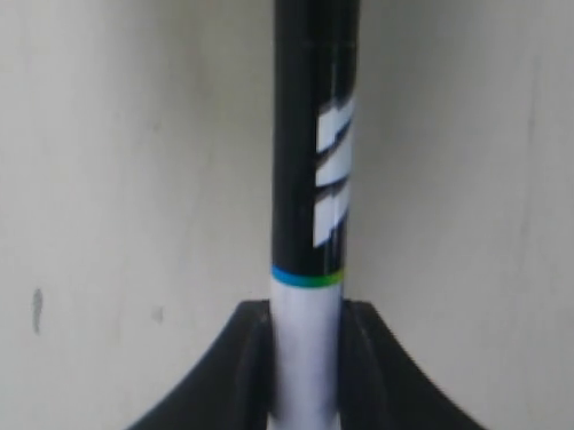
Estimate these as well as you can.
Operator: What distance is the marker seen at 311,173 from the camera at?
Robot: 8.9 cm
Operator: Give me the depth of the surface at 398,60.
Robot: 12.5 cm
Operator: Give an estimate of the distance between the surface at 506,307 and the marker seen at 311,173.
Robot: 8.7 cm
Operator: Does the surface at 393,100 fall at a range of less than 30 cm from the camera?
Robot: yes
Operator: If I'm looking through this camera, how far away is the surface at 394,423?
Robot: 7.5 cm
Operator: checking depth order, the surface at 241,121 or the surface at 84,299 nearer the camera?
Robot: the surface at 241,121
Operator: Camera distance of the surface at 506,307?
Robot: 14.9 cm
